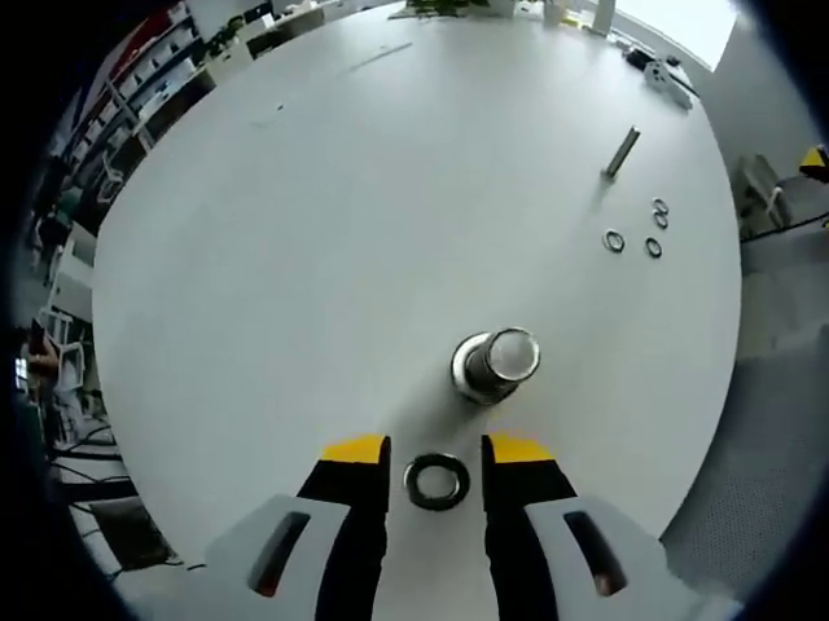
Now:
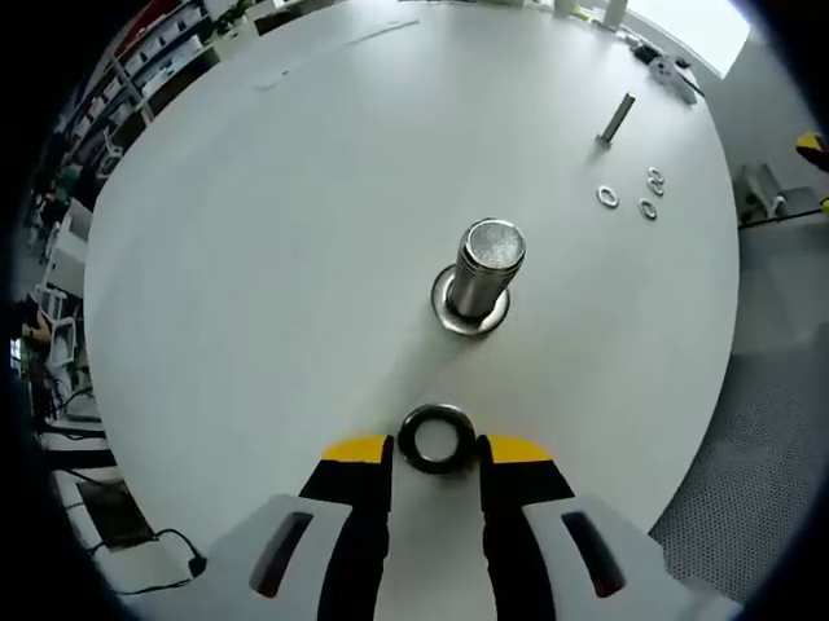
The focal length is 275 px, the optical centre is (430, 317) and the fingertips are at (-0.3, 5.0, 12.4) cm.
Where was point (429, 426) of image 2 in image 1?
[431, 472]
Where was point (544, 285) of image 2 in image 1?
[555, 328]
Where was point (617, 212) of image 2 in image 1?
[623, 255]
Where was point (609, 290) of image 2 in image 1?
[614, 337]
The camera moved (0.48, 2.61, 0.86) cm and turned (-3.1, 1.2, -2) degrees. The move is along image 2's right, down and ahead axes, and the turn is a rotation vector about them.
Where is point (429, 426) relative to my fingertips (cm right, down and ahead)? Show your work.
In image 1: (431, 472)
Lens distortion: too large to triangulate
Depth ≈ 12.8 cm
Right of the camera ≈ -0.1 cm
Down from the camera ≈ 5.4 cm
From the fingertips = (right, down, depth) - fingertips = (-0.1, 5.4, 12.8) - (-0.3, 5.0, 12.4) = (0.2, 0.4, 0.4) cm
Would the fingertips close on that exact spot? yes
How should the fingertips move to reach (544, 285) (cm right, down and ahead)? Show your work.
In image 1: (555, 328)
Lens distortion: too large to triangulate
Depth ≈ 14.5 cm
Right of the camera ≈ 6.4 cm
Down from the camera ≈ -1.8 cm
From the fingertips = (right, down, depth) - fingertips = (6.4, -1.8, 14.5) - (-0.3, 5.0, 12.4) = (6.7, -6.8, 2.1) cm
Would the fingertips close on that exact spot? no
